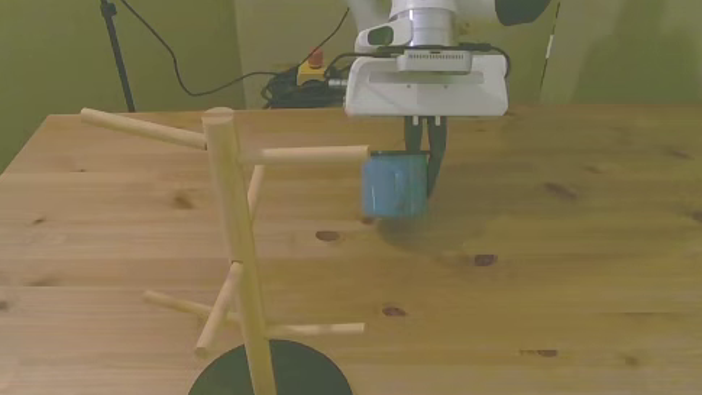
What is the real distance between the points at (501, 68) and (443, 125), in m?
0.098
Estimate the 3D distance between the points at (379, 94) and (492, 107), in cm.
13.6
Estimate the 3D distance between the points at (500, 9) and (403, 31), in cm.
16.4
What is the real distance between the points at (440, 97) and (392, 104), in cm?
5.8
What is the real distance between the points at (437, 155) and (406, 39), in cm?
14.4
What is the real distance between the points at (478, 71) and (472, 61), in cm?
1.4
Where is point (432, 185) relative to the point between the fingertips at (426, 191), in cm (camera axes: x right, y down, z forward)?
0.5, -0.8, -1.0
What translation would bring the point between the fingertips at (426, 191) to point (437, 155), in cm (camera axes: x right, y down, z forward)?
1.3, -4.4, -0.6
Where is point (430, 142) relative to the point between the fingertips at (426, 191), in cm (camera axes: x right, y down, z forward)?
0.4, -6.0, -0.4
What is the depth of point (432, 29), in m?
0.672
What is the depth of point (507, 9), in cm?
75.8
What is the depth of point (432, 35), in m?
0.672
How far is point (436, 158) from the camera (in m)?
0.687
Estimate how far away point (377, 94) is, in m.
0.690
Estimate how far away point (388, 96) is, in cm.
69.0
